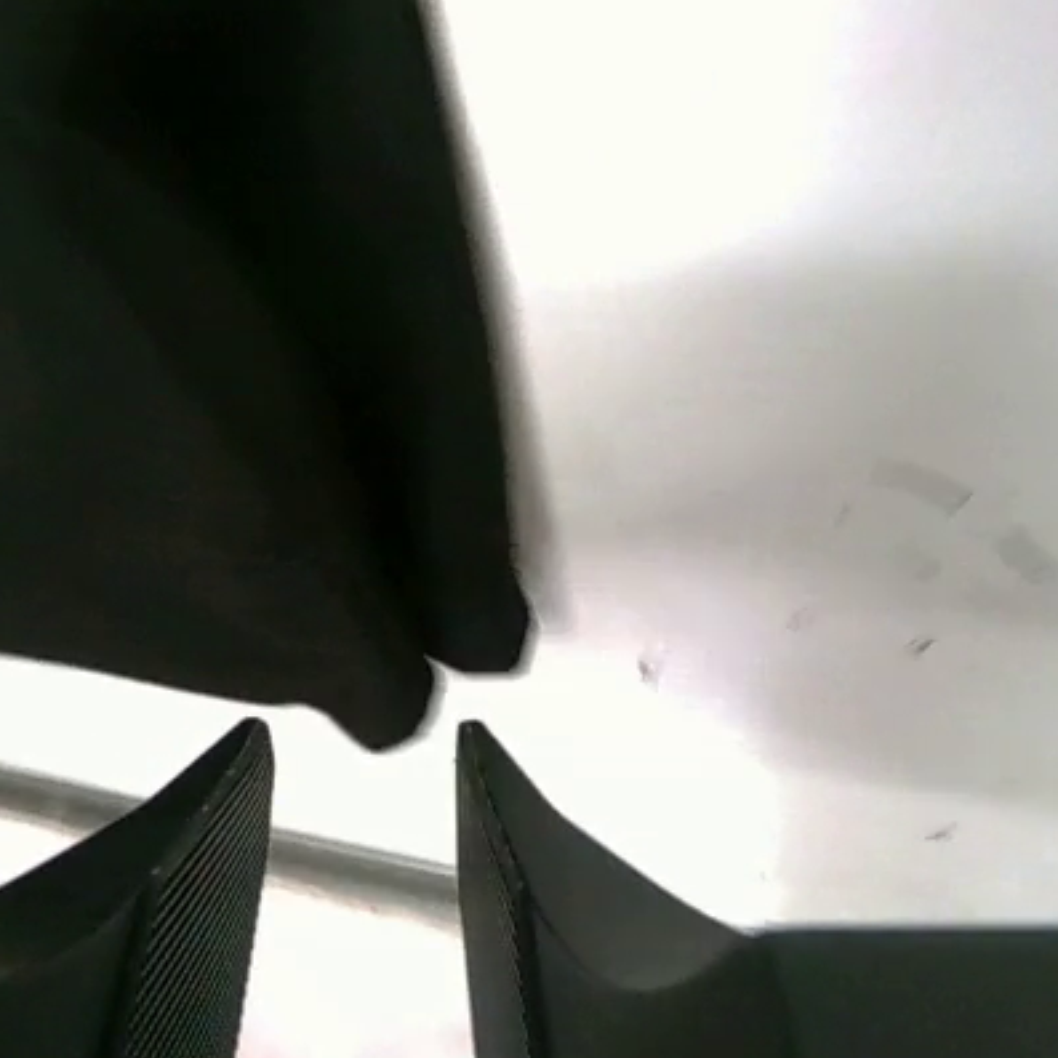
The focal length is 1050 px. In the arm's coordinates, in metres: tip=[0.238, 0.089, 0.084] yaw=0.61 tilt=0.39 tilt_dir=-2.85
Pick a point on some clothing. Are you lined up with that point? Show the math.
Clothing: at (78, 355)
Where the gripper would land: (512, 466)
Error right in the picture ≈ -0.089 m
Error up in the picture ≈ 0.009 m
Picture right, in the arm's axes = (cos(yaw), sin(yaw)) = (cos(0.61), sin(0.61)) = (0.820, 0.573)
Picture up, in the arm's axes = (-sin(yaw), cos(yaw)) = (-0.573, 0.820)
Move = error right · picture right + error up · picture up = -0.089 · (0.820, 0.573) + 0.009 · (-0.573, 0.820) = (-0.078, -0.044) m
Target = tip + move = (0.238, 0.089) + (-0.078, -0.044) = (0.160, 0.045) m
Length of the move = √((-0.078)² + (-0.044)²) = 0.090 m
Lined up (within 0.02 m)? 0.090 ≥ 0.02, so no
